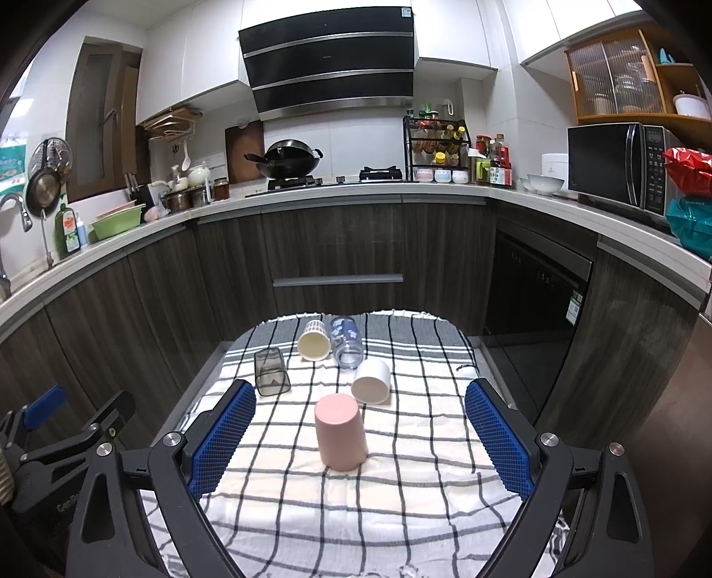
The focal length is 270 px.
**Quick check: how far is the surface at (244, 520) from the surface at (394, 106) (millimetres)?**
Approximately 1823 mm.

**Between the surface at (154, 328) and the pink cup located at (341, 438), how far is it (millimetres)? Don't guess: give 'unknown' if it isn't shown.**
Approximately 955 mm.

**Ranking the surface at (568, 255) and the surface at (383, 247) by distance from the camera, which comes out farther?**
The surface at (383, 247).

**What depth does the camera see the checked tablecloth located at (401, 511) at (millimetres)? Don't guess: give 'unknown' if it isn't shown.**
Approximately 285 mm.

**I want to know how far the dishwasher located at (534, 285) is from the camera. In millimetres, please. Don't guess: give 'unknown' if it isn't shown.**
Approximately 757 mm.

